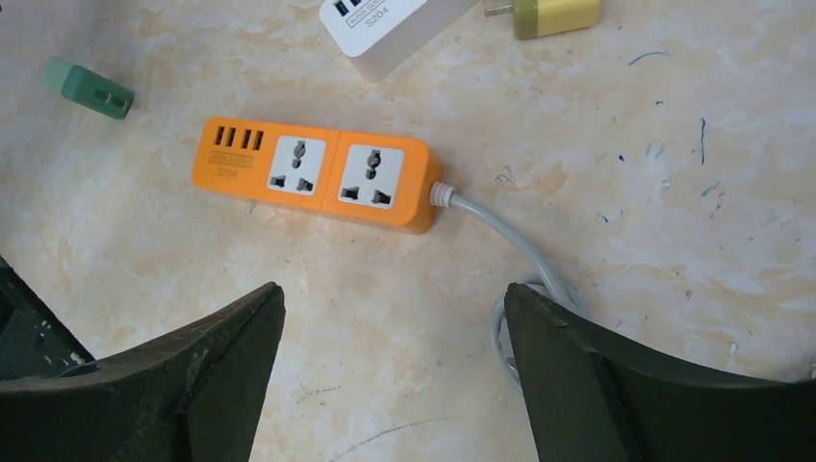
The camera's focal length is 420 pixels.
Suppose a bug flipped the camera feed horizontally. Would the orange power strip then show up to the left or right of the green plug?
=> left
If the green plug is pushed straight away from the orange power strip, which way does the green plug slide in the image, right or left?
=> left
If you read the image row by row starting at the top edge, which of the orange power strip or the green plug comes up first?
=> the green plug
